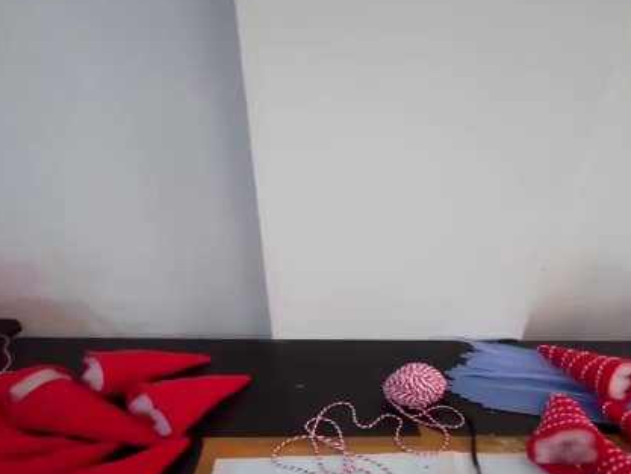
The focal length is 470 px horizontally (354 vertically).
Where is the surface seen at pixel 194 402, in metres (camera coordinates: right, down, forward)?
(-0.142, 0.258, 0.539)

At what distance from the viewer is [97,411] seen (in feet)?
1.765

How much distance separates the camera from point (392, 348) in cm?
72.2

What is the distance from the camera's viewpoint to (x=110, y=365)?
23.47 inches

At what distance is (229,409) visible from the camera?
58.8 cm

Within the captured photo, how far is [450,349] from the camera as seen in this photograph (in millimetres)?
698

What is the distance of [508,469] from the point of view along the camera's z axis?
44.2cm

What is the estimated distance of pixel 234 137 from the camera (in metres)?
0.654

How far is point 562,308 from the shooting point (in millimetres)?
793

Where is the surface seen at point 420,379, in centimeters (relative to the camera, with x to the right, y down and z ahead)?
(13.4, 23.7, 55.3)

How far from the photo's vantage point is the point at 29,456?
0.454 m

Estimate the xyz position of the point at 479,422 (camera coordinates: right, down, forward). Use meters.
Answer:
(0.208, 0.308, 0.532)
